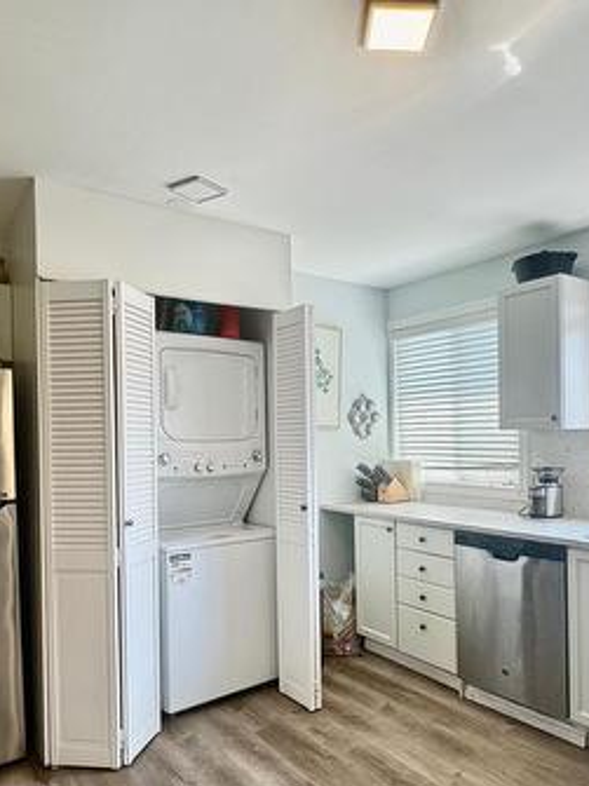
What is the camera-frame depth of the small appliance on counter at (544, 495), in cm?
314.5
